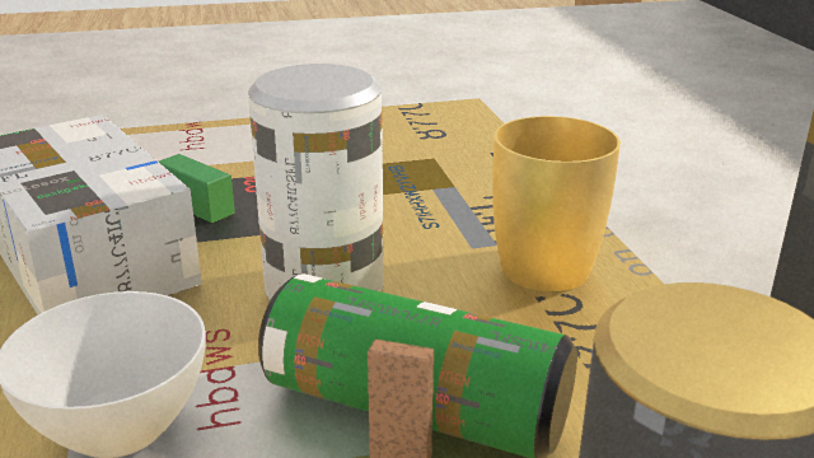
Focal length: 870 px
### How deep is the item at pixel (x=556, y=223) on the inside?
7.7 cm

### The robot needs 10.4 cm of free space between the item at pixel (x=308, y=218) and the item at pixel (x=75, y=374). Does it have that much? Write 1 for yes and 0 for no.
0

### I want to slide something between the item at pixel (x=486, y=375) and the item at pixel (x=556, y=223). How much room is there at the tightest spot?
8.9 cm

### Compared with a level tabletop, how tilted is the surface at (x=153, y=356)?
59°

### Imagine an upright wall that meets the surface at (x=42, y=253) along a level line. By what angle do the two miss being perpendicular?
90°

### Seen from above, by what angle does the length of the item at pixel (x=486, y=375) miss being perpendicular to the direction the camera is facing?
23°

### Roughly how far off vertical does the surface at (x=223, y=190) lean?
0°

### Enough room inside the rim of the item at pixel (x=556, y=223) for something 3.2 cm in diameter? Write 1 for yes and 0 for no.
1

